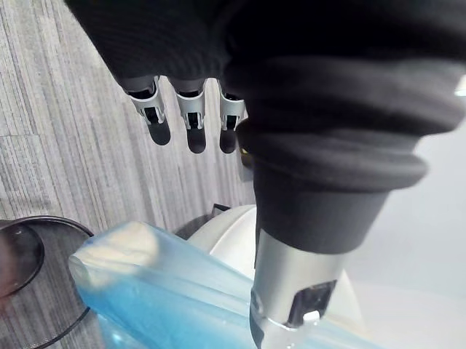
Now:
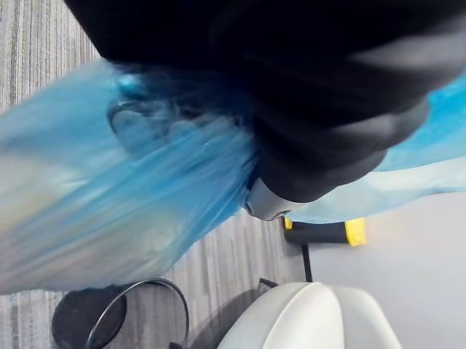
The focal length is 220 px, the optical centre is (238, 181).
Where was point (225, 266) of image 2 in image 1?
[172, 195]
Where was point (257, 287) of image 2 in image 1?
[211, 212]
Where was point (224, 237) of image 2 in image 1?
[169, 165]
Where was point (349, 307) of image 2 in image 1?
hidden
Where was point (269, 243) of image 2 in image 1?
[224, 169]
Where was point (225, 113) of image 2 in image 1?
moved
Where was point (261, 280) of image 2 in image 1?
[215, 205]
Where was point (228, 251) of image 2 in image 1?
[174, 180]
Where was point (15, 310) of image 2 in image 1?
out of view
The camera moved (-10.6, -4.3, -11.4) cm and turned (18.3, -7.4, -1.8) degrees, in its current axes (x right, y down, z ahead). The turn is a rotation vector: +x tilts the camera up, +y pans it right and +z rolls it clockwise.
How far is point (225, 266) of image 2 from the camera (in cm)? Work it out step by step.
Same point in image 1: (172, 195)
Lens distortion: small
With the camera's turn undone = (172, 195) rotated by (-18.3, 7.4, 1.8) degrees = (197, 266)
Parallax in x = 197 − 225 = -28 px
Pixels from centre = 197 − 238 = -41 px
Depth = (focal length × move right − pixels from centre × move ahead) ÷ parallax = (220 × (-10.6) − (-41) × (-11.4)) ÷ (-28) = (-2332 − 467.4) ÷ (-28) = -2799.4 ÷ (-28) = 100.0 cm
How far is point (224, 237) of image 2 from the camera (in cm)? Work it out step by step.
Same point in image 1: (169, 165)
Lens distortion: small
With the camera's turn undone = (169, 165) rotated by (-18.3, 7.4, 1.8) degrees = (197, 234)
Parallax in x = 197 − 224 = -27 px
Pixels from centre = 197 − 238 = -41 px
Depth = (focal length × move right − pixels from centre × move ahead) ÷ parallax = (220 × (-10.6) − (-41) × (-11.4)) ÷ (-27) = (-2332 − 467.4) ÷ (-27) = -2799.4 ÷ (-27) = 103.7 cm
